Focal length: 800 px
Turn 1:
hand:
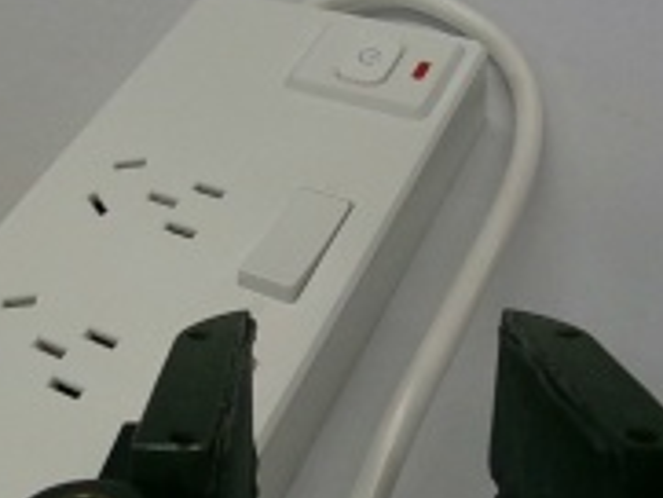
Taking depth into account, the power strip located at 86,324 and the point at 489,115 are 12.6 cm apart.
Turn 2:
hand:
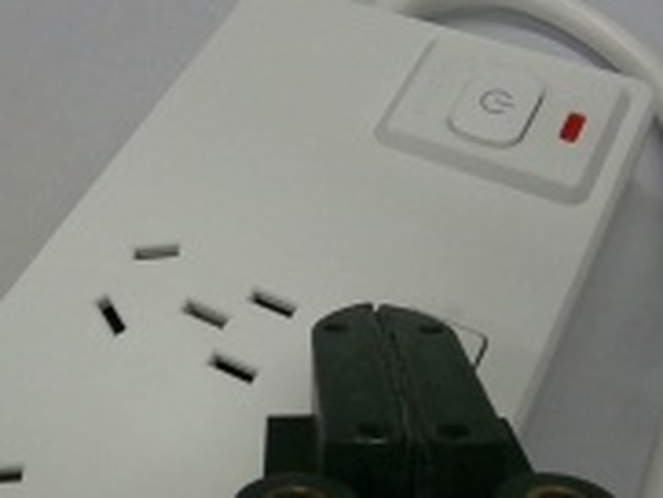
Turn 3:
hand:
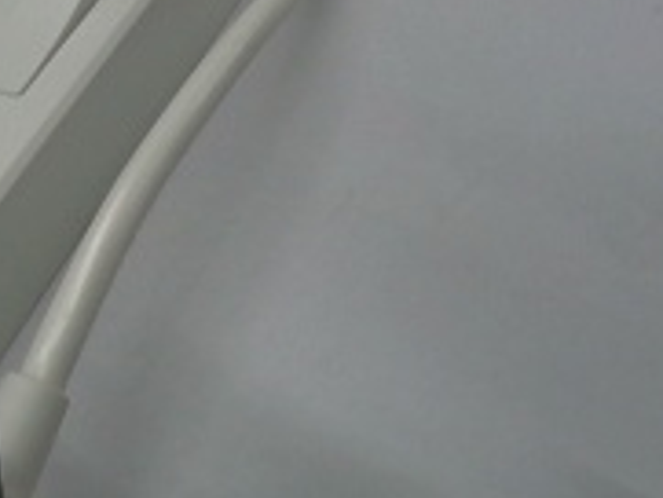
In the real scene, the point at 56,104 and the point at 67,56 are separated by 1.2 cm, point to point.
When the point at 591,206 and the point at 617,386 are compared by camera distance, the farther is the point at 591,206.
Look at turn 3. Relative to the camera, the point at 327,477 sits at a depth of 12.5 cm.
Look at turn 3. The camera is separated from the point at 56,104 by 14.4 cm.
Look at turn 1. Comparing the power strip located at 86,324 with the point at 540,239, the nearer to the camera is the power strip located at 86,324.
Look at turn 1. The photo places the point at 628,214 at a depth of 20.1 cm.
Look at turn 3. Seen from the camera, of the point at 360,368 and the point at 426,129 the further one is the point at 426,129.
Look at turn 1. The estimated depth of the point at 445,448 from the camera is 16.7 cm.
